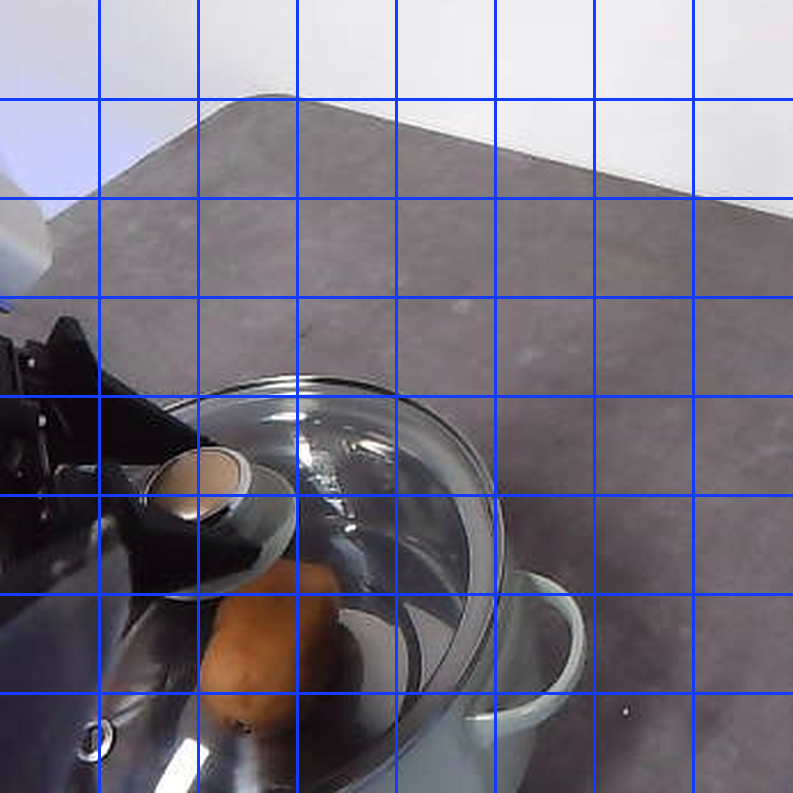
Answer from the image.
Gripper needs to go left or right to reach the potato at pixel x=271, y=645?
Left

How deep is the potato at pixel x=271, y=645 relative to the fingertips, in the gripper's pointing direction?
26.8 cm

